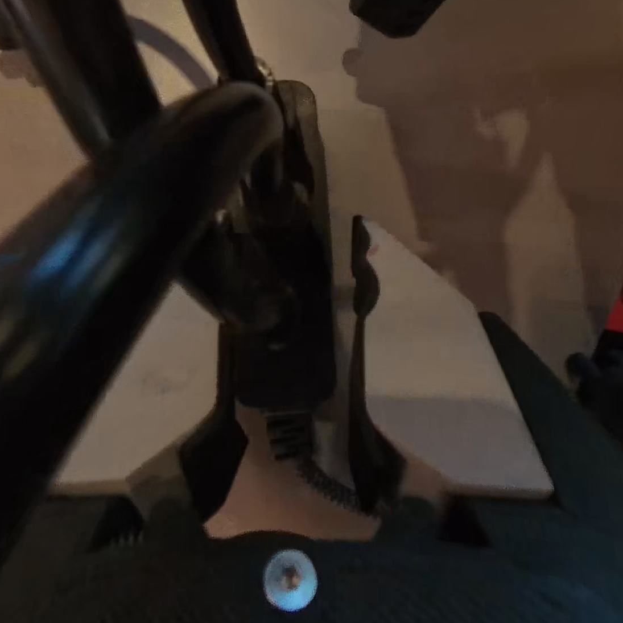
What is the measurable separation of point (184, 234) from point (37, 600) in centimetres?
4.2

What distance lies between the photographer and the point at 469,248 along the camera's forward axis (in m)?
0.19

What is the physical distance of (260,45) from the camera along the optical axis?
0.18 m

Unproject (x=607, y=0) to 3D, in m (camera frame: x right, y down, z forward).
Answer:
(0.125, -0.133, 0.184)

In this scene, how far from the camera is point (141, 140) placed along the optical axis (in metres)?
0.05

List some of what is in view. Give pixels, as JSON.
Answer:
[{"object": "black plug", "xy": [281, 334]}]

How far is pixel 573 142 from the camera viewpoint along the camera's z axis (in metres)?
0.19

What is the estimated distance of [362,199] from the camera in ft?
0.62

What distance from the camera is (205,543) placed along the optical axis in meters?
0.06

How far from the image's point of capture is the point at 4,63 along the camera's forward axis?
0.17 metres

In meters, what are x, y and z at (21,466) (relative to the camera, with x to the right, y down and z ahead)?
(-0.024, 0.012, 0.038)

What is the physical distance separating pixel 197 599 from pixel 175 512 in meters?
0.01

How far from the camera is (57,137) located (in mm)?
176
